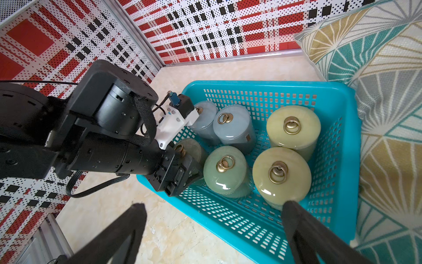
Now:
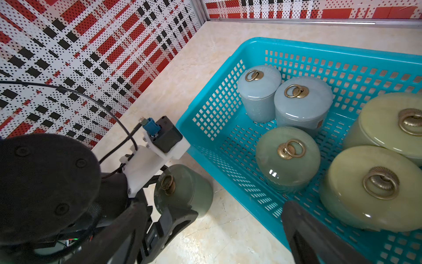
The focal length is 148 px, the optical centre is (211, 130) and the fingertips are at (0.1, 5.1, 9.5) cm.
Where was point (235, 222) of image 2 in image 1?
[205, 240]
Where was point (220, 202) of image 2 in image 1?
[190, 226]
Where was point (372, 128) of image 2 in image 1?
[272, 134]
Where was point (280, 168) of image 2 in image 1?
[222, 180]
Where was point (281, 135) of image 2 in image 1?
[218, 154]
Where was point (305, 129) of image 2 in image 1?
[239, 144]
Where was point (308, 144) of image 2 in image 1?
[236, 156]
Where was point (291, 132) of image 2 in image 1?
[224, 150]
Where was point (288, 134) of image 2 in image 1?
[222, 152]
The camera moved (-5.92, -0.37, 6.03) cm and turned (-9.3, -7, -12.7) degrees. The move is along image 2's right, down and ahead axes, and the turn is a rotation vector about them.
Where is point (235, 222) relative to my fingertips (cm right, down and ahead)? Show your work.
In image 1: (205, 240)
Lens distortion: small
With the camera's turn undone = (205, 240) rotated by (9.3, 7, 12.7) degrees = (204, 204)
Parallax in x = 204 - 235 = -31 px
Pixels from centre = 204 - 211 = -7 px
Depth = (focal length * move right - pixels from centre * move ahead) / parallax = (148 * (-5.92) - (-7) * 6.03) / (-31) = (-876.16 - (-42.21)) / (-31) = -833.95 / (-31) = 26.9 cm
Right of the camera ~ 4.5 cm
Down from the camera ~ 15.8 cm
From the fingertips = (right, down, depth) - fingertips = (4.5, 15.8, 26.9) - (0.1, 5.1, 9.5) = (4.4, 10.7, 17.4) cm
Would closing now pinch that exact spot? no
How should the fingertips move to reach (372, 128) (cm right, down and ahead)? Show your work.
In image 1: (272, 134)
Lens distortion: small
With the camera's turn undone = (272, 134) rotated by (9.3, 7, 12.7) degrees = (295, 126)
Parallax in x = 295 - 372 = -77 px
Pixels from centre = 295 - 211 = 84 px
Depth = (focal length * move right - pixels from centre * move ahead) / parallax = (148 * (-5.92) - 84 * 6.03) / (-77) = (-876.16 - 506.52) / (-77) = -1382.68 / (-77) = 18.0 cm
Right of the camera = (x - centre x) * depth / focal length = (372 - 211) * 18.0 / 148 = 19.6 cm
Down from the camera = (y - centre y) * depth / focal length = (128 - 130) * 18.0 / 148 = -0.2 cm
From the fingertips = (right, down, depth) - fingertips = (19.6, -0.2, 18.0) - (0.1, 5.1, 9.5) = (19.5, -5.3, 8.5) cm
Would closing now pinch that exact spot? no
